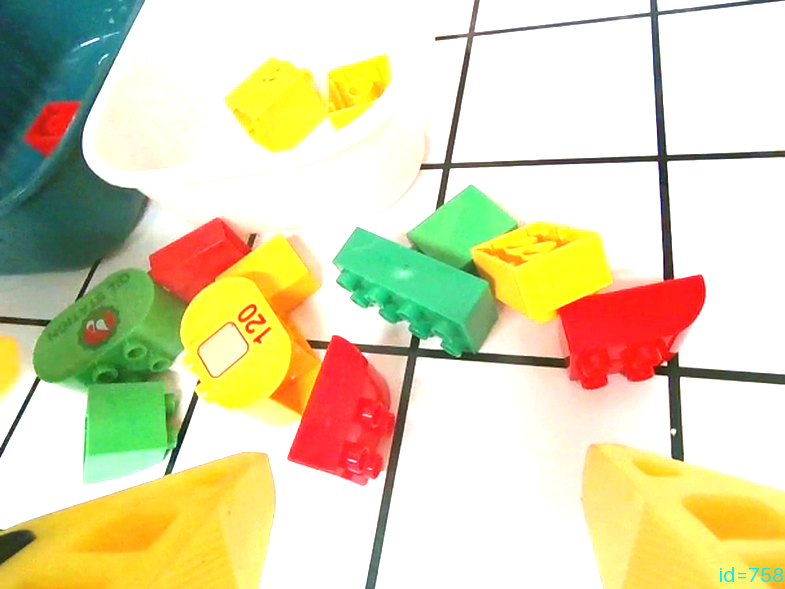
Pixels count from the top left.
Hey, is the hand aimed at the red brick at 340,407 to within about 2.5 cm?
no
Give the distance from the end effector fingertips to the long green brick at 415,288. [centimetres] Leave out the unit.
10.6
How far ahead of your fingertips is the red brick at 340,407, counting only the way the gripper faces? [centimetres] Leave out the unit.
7.4
